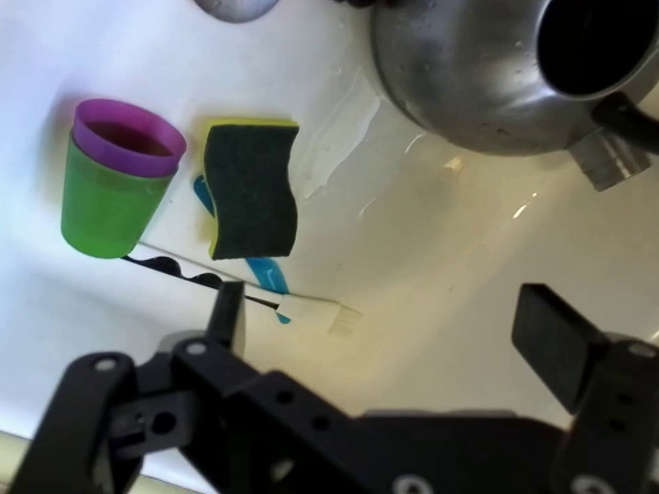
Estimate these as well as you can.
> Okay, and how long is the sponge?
Tip to tip, the sponge measures about 11.9 centimetres.
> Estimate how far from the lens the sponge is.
From the viewpoint of this photo, the sponge is 39.3 centimetres away.
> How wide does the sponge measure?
The real-world width of the sponge is close to 6.7 centimetres.
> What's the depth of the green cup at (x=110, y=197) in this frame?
The range from the camera to the green cup at (x=110, y=197) is 34.3 centimetres.
